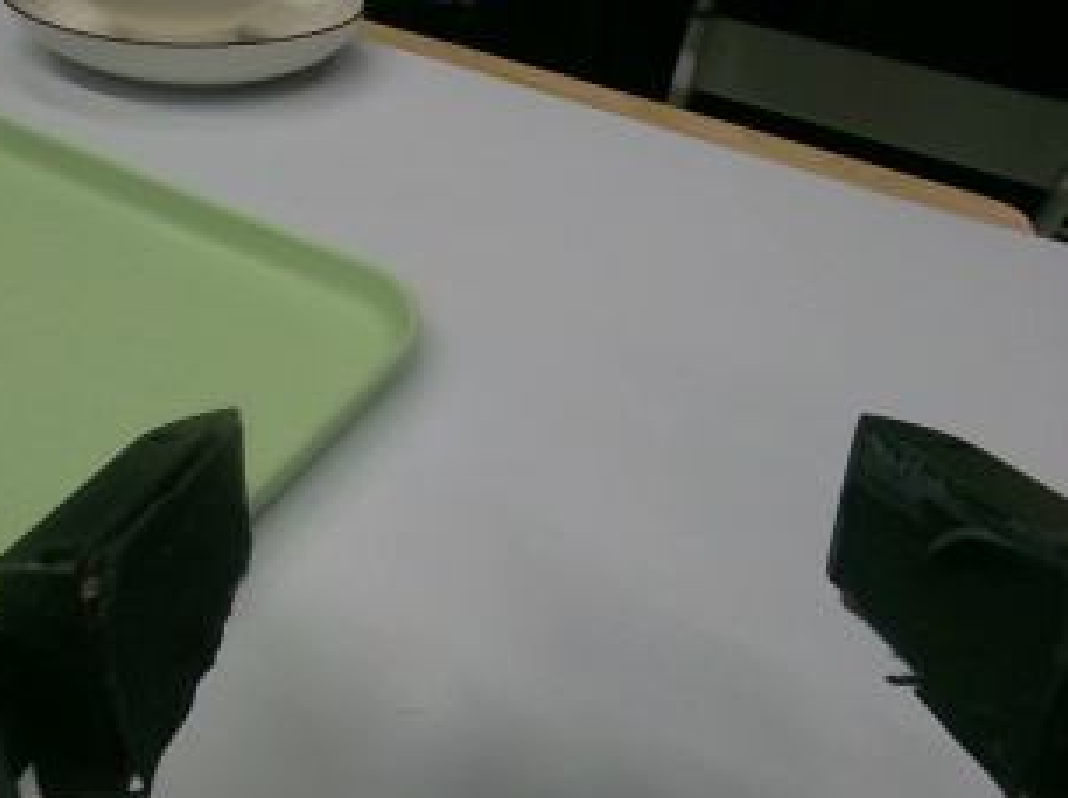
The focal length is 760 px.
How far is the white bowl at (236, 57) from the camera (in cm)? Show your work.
Real size ~ 13.8 cm
Edge pixels: (43, 42), (344, 42)
Size in pixels = 344 - 43 = 301 px
Depth = focal length * real size / size in pixels = 760 * 13.8 / 301 = 34.8 cm
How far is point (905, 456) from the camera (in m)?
0.080
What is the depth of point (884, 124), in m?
1.524
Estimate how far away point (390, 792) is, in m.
0.145
